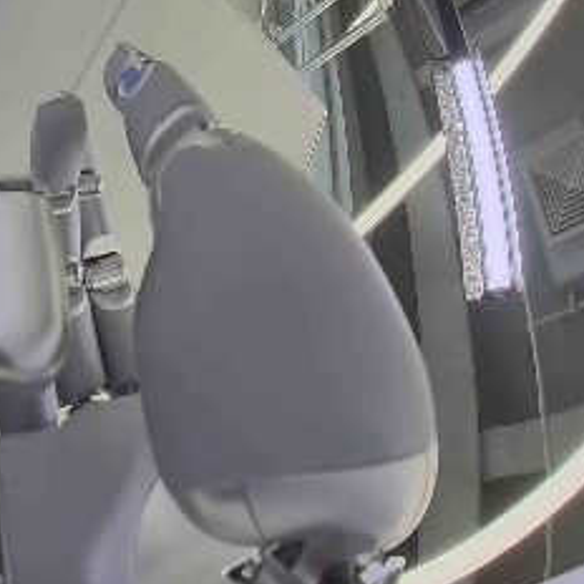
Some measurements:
- Which one's further back, point (44,3) or point (456,373)?
= point (456,373)
- Depth of point (414,230) from the viewer, in metres?
= 2.55
- Can you tell how far point (436,353) is from the camera, in metres?
= 2.34
- Based on this photo, what's the distance between point (381,164) and point (456,373), in metres?
= 1.25
- Does the camera see point (429,310) at a greater distance than point (215,1)? Write 1 for yes and 0 for no.
= 1
- please estimate depth for point (381,164)
(in metres)
= 2.45
